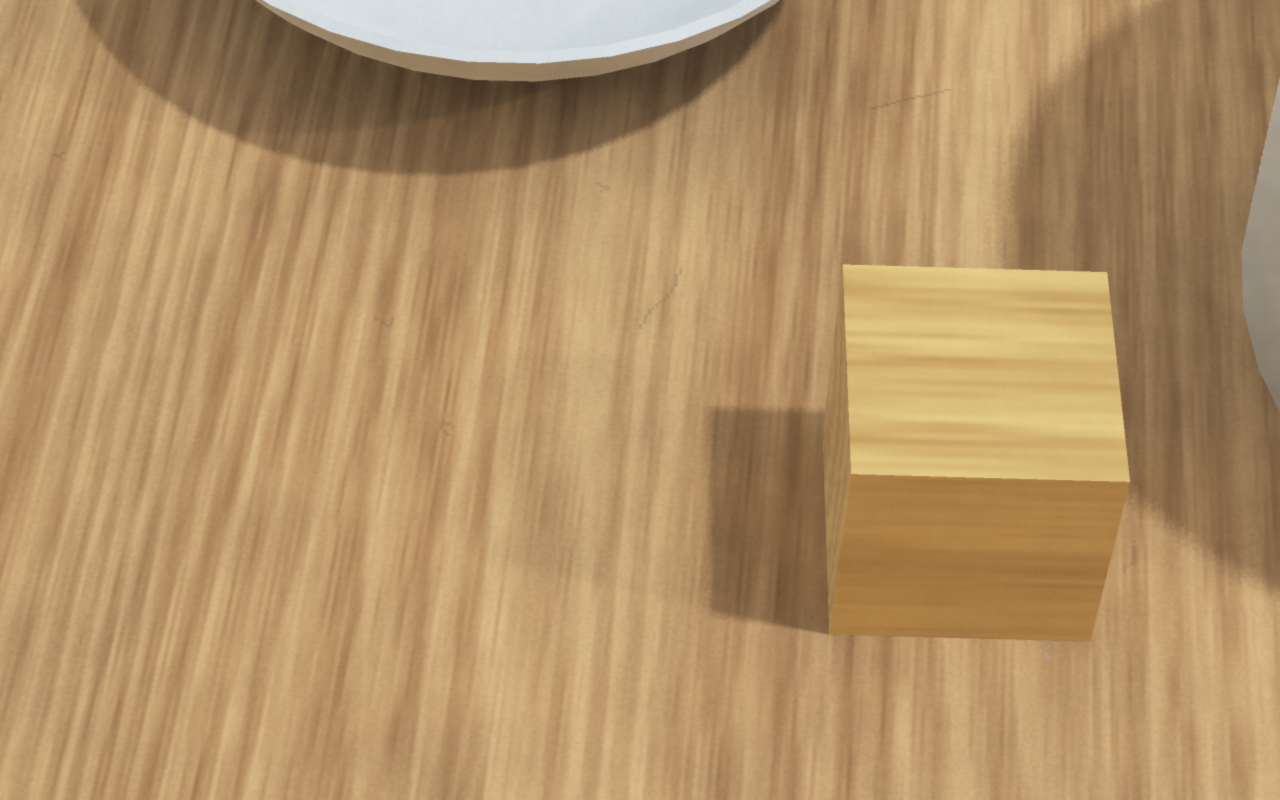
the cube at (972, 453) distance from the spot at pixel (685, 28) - 0.114m.
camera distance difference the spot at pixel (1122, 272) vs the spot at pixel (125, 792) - 0.078m.
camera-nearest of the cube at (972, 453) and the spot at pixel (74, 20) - The cube at (972, 453).
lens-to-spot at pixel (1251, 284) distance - 0.584m.
